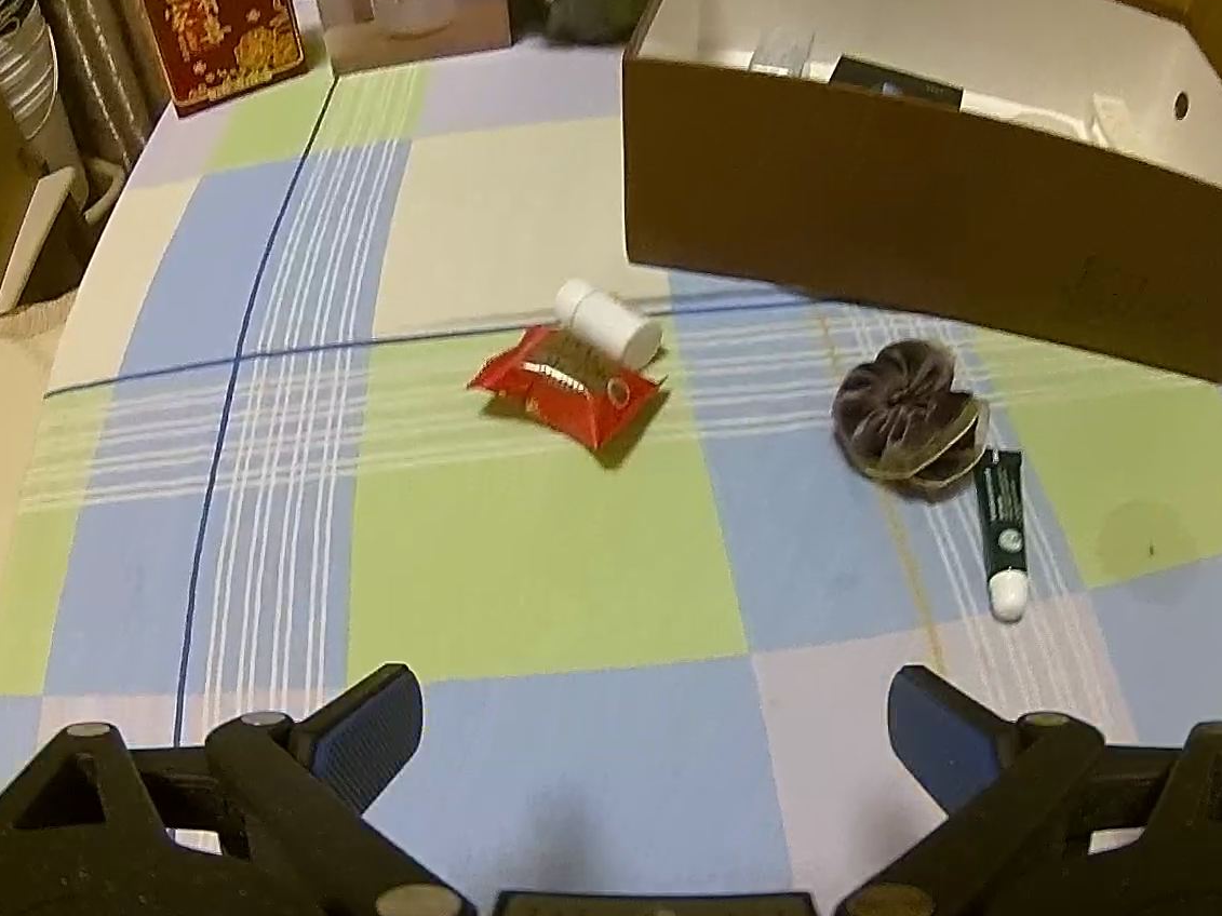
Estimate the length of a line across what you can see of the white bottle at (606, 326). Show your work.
Actual span ≈ 5.3 cm
Endpoints: (554, 298), (657, 354)
Apparent span = √((657 - 554)² + (354 - 298)²) = 117 px
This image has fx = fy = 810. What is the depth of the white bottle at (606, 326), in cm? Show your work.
Distance = focal length · actual span / apparent span = 810 · 5.3 / 117 = 36.7 cm
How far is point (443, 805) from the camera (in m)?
0.25
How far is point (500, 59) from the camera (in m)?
0.51
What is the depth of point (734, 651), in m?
0.28
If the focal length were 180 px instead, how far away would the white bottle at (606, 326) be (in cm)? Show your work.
Distance = focal length · actual span / apparent span = 180 · 5.3 / 117 = 8.2 cm
